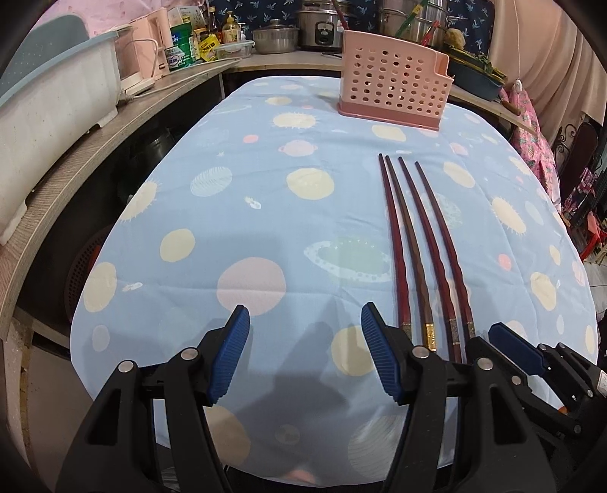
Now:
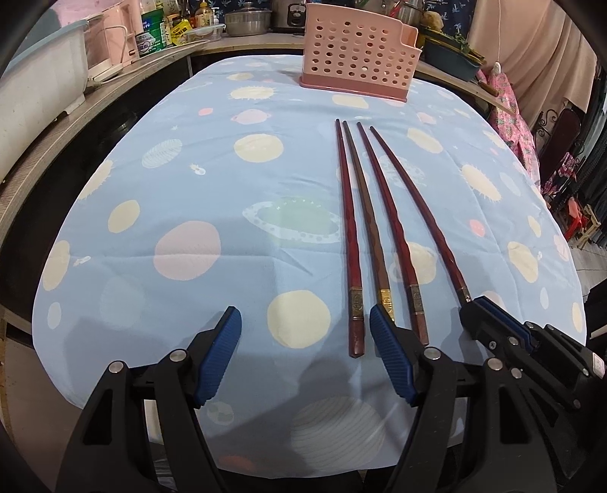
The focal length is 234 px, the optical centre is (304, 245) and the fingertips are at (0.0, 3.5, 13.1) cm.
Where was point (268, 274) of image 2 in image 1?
[331, 311]
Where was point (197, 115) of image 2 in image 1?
[242, 143]
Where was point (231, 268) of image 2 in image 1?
[296, 305]
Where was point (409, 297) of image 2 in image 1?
[448, 330]
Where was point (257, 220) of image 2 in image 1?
[317, 259]
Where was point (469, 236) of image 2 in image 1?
[497, 271]
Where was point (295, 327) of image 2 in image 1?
[354, 358]
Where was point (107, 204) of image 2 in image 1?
[156, 230]
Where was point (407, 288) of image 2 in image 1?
[446, 321]
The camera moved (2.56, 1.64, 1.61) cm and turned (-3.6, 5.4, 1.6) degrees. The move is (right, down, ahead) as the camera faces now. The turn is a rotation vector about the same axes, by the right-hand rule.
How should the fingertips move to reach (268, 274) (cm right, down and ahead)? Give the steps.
In image 1: (331, 311)
Lens distortion: small
With the camera's turn undone = (331, 311) rotated by (3.6, -5.4, -1.6) degrees = (310, 295)
Disparity in x = 310 − 268 = 42 px
Pixels from centre = 310 − 304 = 6 px
Depth = (focal length × move right − pixels from centre × move ahead) ÷ disparity = (234 × 2.56 − 6 × 1.61) ÷ 42 = (599.04 − 9.66) ÷ 42 = 589.38 ÷ 42 = 14.0 cm
Right of the camera = (x − centre x) × depth ÷ focal length = (268 − 304) × 14.0 ÷ 234 = -2.2 cm
Down from the camera = (y − centre y) × depth ÷ focal length = (274 − 245) × 14.0 ÷ 234 = 1.7 cm
From the fingertips = (right, down, depth) − fingertips = (-2.2, 1.7, 14.0) − (0.0, 3.5, 13.1) = (-2.2, -1.8, 0.9) cm
Would the fingertips close on that exact spot? maybe
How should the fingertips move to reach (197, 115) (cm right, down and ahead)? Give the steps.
In image 1: (242, 143)
Lens distortion: too large to triangulate
Depth ≈ 23.2 cm
Right of the camera ≈ -13.1 cm
Down from the camera ≈ -15.9 cm
From the fingertips = (right, down, depth) − fingertips = (-13.1, -15.9, 23.2) − (0.0, 3.5, 13.1) = (-13.1, -19.4, 10.1) cm
Would the fingertips close on that exact spot? no
